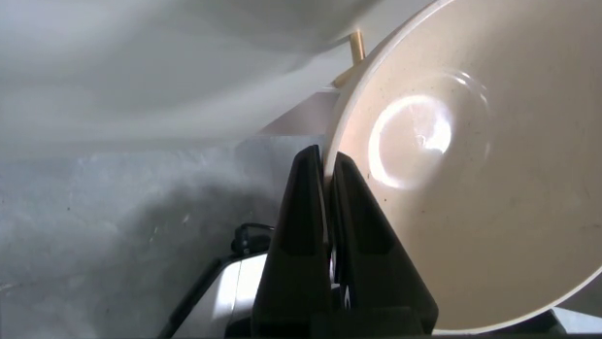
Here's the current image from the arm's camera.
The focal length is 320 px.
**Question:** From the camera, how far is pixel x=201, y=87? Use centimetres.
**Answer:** 30.4

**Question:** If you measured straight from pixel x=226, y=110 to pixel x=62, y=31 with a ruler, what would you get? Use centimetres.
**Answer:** 22.9

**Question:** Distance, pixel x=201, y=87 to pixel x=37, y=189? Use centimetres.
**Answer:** 52.5

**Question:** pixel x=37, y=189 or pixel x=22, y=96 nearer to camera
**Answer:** pixel x=22, y=96

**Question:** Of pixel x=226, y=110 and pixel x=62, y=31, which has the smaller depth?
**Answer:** pixel x=62, y=31

